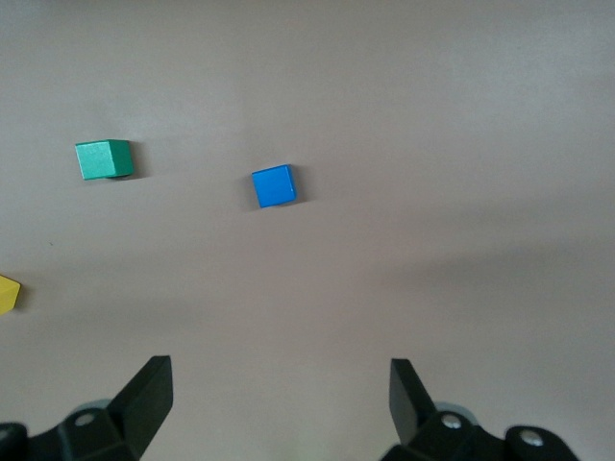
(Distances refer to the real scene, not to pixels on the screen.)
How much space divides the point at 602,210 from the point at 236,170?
1.781ft

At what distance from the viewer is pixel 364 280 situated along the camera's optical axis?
57.8cm

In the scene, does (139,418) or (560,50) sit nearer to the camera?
(139,418)

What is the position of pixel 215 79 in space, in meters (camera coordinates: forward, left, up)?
(0.523, 0.133, 0.216)

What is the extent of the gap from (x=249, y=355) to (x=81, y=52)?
0.518 m

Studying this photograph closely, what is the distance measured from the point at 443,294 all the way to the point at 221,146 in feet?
1.331

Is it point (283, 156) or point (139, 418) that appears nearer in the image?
point (139, 418)

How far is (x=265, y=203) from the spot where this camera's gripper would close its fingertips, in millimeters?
364

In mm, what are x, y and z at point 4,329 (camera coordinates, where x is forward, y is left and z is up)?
(614, 509, -163)

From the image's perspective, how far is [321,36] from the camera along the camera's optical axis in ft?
1.665

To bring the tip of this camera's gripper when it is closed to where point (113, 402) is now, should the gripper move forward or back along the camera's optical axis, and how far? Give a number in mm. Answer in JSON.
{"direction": "back", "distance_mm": 48}

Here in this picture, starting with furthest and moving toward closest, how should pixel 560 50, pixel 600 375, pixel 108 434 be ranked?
pixel 600 375
pixel 560 50
pixel 108 434

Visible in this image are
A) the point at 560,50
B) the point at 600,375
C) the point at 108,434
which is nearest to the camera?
the point at 108,434

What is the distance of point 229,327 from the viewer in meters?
0.601

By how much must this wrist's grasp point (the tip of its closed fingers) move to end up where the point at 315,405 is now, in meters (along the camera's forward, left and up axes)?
(0.462, -0.020, -0.234)

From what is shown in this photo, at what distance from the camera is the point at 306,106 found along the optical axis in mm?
527

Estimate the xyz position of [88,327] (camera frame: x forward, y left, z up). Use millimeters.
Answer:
(608, 365, -157)

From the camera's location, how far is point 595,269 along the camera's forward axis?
0.563 meters

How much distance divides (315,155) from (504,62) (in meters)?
0.289

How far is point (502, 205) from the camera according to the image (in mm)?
548

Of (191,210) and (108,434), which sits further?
(191,210)

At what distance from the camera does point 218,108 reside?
531 mm

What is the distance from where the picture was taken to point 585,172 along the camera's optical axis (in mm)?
534

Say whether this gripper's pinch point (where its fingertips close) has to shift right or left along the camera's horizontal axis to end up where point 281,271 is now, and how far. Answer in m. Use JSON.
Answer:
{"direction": "left", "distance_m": 0.034}

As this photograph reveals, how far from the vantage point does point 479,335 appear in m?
0.591

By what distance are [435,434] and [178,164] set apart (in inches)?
20.80

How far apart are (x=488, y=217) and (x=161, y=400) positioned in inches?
20.84
